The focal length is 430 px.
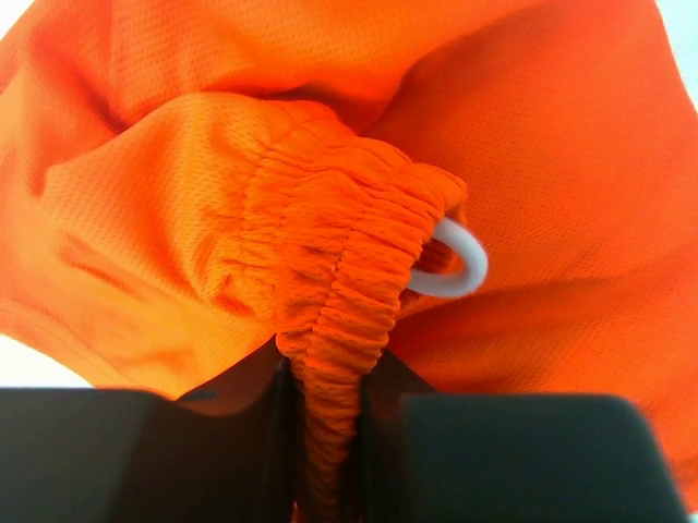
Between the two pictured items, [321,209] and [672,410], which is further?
[672,410]

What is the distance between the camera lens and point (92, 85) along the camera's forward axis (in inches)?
5.13

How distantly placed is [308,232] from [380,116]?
5.8 cm

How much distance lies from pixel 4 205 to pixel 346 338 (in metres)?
0.14

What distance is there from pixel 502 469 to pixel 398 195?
7.3cm

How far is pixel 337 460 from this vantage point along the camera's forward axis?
0.09m

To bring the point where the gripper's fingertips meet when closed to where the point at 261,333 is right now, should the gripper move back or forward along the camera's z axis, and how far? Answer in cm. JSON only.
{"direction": "back", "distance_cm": 2.6}

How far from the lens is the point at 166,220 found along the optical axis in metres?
0.12

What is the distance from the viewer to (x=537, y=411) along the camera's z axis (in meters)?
0.03

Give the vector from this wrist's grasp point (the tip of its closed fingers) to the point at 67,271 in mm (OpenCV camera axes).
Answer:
(-96, -14, 4)

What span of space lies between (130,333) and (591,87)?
176 mm

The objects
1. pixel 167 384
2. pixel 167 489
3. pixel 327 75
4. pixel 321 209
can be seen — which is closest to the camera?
pixel 167 489

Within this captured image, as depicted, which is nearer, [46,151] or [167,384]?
[46,151]

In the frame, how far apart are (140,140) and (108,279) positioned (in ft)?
0.20

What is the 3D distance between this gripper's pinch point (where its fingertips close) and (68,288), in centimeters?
9.9

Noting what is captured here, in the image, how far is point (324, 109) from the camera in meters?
0.12

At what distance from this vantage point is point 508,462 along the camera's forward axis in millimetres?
31

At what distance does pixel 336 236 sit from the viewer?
3.73 inches

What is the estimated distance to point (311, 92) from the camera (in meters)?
0.12

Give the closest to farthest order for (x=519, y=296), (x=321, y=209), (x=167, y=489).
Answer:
(x=167, y=489) → (x=321, y=209) → (x=519, y=296)

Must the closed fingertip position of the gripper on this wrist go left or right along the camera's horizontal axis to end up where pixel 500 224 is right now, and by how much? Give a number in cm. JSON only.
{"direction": "right", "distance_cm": 5.3}

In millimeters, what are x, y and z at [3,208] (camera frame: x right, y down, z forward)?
(-123, -20, 151)

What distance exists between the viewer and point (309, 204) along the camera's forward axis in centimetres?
9.9

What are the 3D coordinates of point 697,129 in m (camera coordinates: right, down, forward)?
(0.107, -0.042, 0.130)

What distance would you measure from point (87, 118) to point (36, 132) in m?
0.02

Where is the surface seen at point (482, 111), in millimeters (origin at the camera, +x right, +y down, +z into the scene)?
(40, -46, 128)

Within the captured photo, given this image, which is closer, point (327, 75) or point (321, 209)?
point (321, 209)
